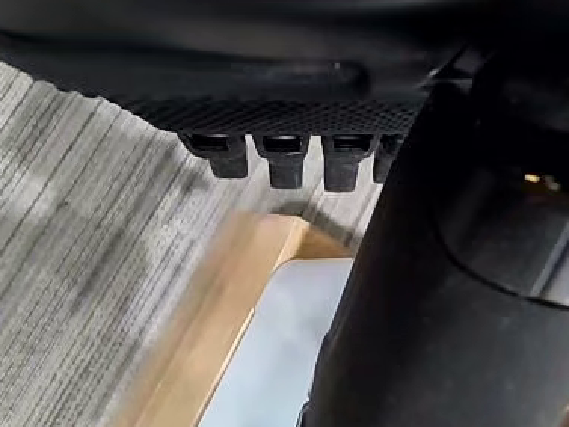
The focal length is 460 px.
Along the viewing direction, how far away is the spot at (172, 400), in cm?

51.5 cm

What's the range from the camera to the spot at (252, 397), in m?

0.416 m

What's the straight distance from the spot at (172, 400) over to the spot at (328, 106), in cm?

51.0 cm

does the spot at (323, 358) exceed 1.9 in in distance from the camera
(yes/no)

yes

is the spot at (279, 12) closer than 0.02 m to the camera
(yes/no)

no

